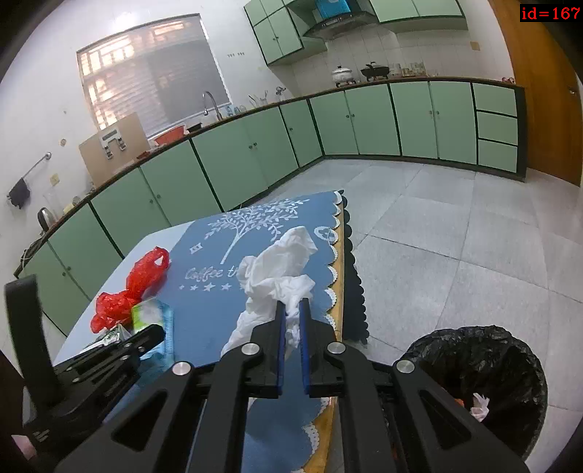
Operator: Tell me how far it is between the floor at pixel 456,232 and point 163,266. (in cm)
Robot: 118.8
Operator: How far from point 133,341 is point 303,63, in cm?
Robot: 326.5
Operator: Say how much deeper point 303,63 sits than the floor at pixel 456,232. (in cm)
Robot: 130.7
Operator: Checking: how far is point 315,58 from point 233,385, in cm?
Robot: 317.0
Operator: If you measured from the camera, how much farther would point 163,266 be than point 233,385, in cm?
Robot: 28.1
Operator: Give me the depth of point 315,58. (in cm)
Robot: 205.5
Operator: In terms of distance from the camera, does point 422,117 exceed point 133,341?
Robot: yes
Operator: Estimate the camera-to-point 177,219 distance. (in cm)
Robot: 152.7
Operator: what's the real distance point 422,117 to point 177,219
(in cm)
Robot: 213.3
